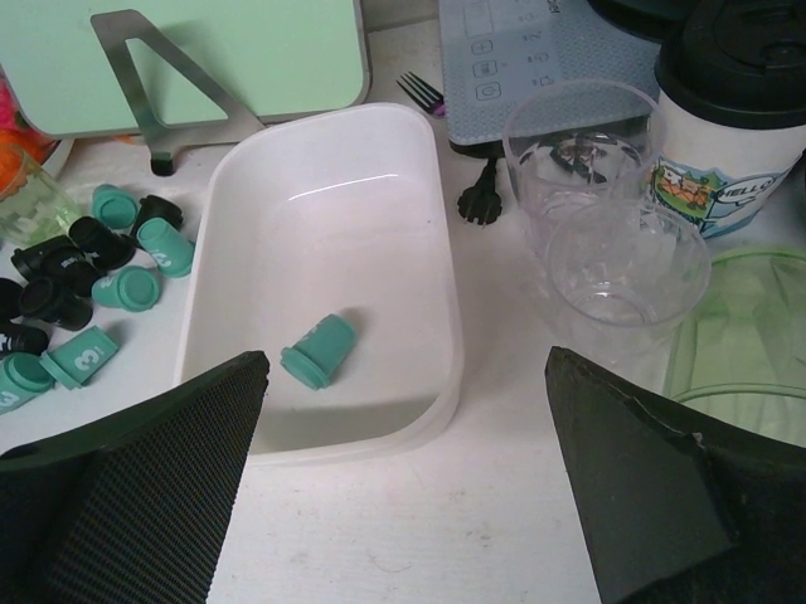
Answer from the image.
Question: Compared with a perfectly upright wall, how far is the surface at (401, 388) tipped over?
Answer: 89°

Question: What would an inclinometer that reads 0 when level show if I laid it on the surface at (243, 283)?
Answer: 84°

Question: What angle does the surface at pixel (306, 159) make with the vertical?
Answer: 8°

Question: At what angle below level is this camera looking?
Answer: 58°

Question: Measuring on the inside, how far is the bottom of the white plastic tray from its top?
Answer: 62 millimeters

